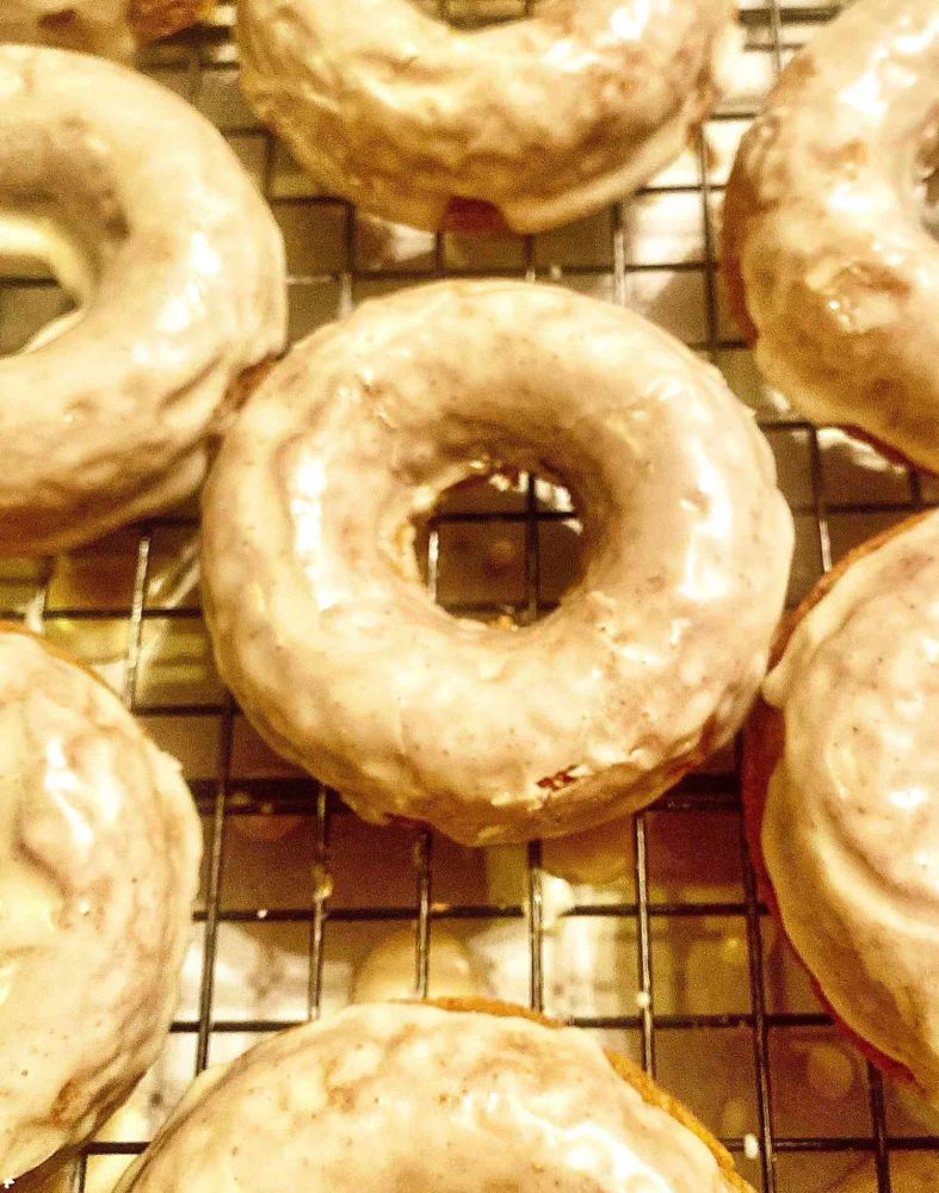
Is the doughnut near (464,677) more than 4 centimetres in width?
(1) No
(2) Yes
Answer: 2
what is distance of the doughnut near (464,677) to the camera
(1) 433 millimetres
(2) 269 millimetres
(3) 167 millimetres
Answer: 2
